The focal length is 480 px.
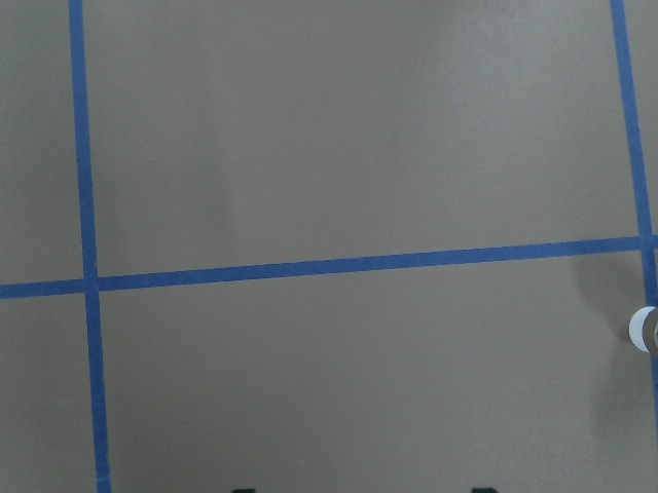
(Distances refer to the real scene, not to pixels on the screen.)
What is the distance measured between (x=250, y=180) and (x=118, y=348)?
154mm

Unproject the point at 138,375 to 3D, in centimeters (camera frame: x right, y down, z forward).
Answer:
(-13.7, 9.1, 34.3)

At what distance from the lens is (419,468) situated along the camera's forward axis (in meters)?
0.342

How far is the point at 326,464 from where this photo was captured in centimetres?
34.2

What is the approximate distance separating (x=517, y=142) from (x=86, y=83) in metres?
0.318

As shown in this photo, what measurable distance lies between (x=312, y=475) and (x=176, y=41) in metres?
0.330

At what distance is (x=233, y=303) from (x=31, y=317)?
146 mm

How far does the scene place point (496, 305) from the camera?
0.346 m

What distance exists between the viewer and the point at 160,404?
342 mm

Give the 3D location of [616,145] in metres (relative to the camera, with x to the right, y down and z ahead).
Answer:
(0.211, -0.076, 0.350)

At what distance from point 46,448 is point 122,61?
0.938ft

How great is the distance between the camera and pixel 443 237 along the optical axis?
34.7 cm

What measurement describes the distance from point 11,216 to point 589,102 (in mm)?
430

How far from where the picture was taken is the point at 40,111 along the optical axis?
0.347 meters

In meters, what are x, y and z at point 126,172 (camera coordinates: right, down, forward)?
(-0.147, -0.056, 0.347)

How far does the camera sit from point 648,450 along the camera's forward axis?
1.127 feet

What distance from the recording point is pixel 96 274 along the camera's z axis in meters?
0.345

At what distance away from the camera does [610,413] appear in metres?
0.344
